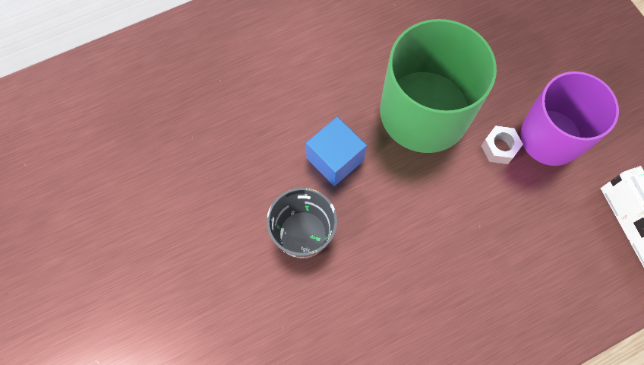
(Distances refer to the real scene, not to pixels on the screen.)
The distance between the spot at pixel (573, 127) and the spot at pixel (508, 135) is 3 in.
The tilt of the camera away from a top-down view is 20°.
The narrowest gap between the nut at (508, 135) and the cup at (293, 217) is 7 in.
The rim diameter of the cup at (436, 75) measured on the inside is 4 in.
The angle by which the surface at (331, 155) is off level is 0°.
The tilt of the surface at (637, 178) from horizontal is 0°.
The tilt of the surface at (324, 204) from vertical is 9°.
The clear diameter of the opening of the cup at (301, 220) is 2 in.
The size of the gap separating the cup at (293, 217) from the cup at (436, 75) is 4 in.
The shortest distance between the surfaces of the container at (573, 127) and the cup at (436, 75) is 2 in.
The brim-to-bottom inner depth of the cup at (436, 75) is 4 in.
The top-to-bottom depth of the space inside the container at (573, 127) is 3 in.
